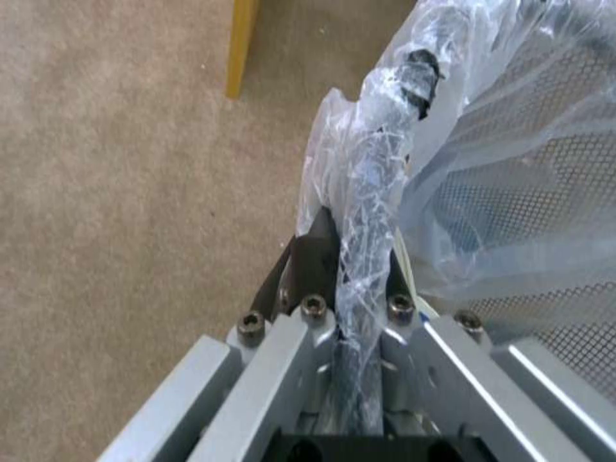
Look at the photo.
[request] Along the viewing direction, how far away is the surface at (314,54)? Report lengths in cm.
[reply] 73.6 cm
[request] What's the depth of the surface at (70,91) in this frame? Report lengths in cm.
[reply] 50.0 cm
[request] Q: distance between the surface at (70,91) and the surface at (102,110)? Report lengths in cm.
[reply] 5.4 cm
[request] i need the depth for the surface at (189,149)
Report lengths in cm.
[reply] 52.5 cm
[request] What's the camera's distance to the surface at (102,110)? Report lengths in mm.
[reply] 505 mm
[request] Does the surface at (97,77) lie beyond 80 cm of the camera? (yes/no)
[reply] No
